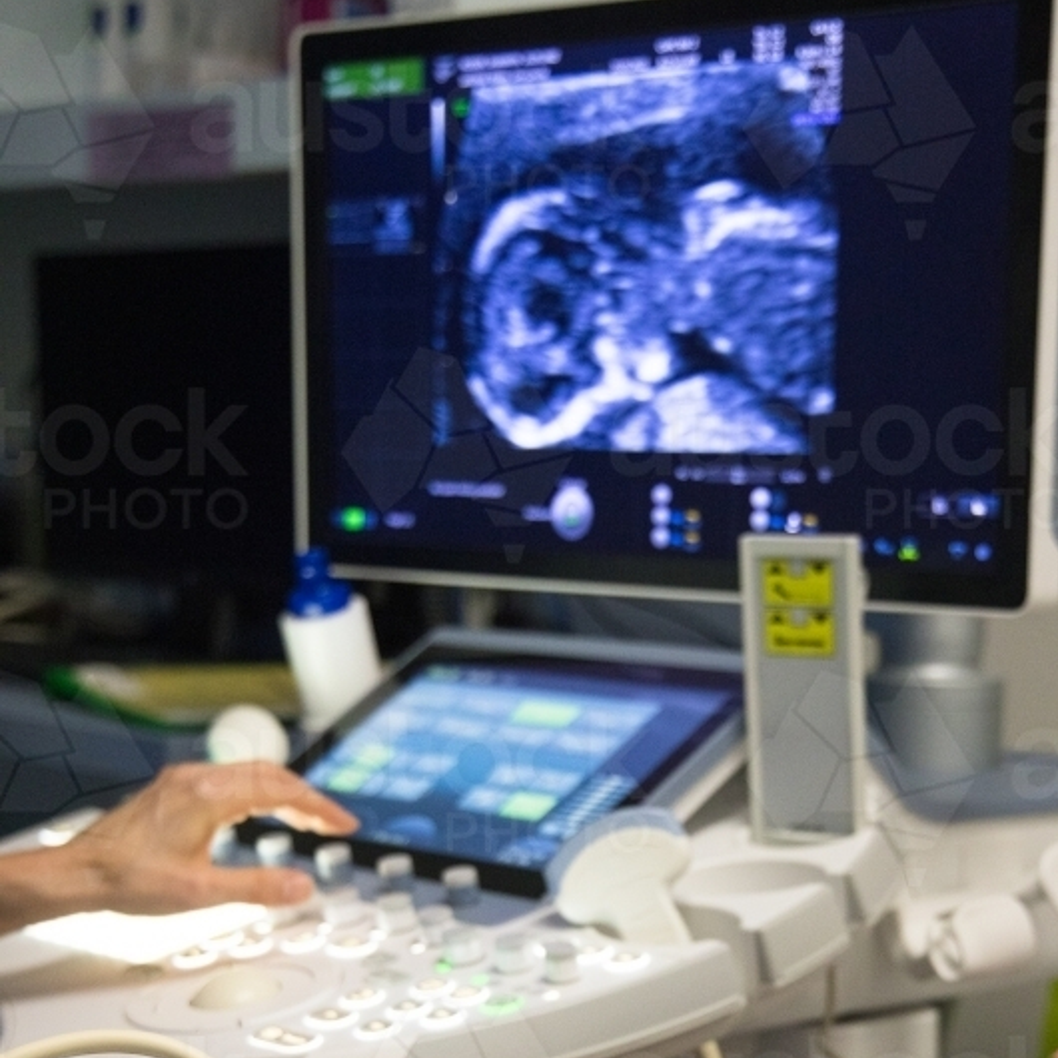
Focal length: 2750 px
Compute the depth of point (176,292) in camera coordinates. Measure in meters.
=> 2.27
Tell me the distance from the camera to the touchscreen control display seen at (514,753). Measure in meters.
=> 1.72
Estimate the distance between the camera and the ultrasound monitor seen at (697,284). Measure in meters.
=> 1.74
